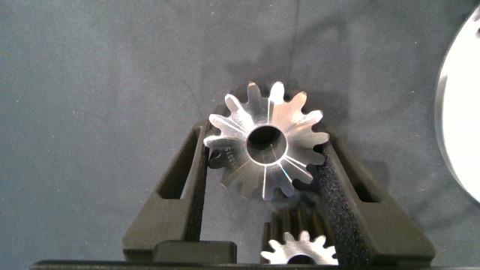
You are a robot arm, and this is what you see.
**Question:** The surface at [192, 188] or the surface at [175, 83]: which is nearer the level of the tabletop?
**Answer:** The surface at [175, 83]

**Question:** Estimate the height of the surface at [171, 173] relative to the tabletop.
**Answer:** 5.4cm

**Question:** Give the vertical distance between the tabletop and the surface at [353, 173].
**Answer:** 4.1cm

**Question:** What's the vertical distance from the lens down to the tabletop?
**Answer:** 12.9cm

